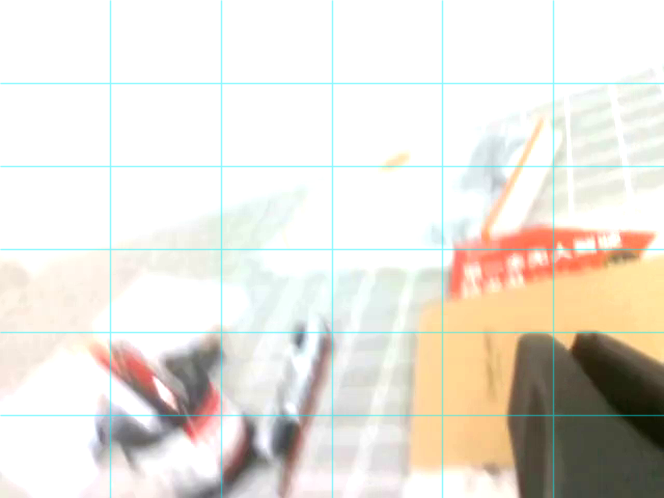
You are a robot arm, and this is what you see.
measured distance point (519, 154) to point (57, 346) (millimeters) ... 618
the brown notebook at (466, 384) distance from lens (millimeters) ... 405
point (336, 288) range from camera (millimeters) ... 627
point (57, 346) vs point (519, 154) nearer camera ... point (519, 154)
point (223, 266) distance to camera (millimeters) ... 796
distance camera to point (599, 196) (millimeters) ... 546
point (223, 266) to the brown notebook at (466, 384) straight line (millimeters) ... 453
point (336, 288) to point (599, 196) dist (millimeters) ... 253
